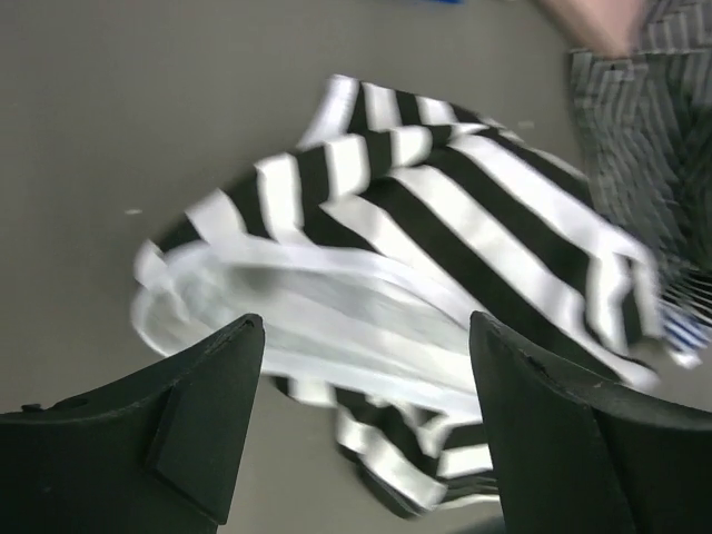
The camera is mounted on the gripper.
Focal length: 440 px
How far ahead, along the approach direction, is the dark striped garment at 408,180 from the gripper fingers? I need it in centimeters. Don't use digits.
Eleven centimetres
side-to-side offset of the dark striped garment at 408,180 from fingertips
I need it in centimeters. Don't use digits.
Right two centimetres
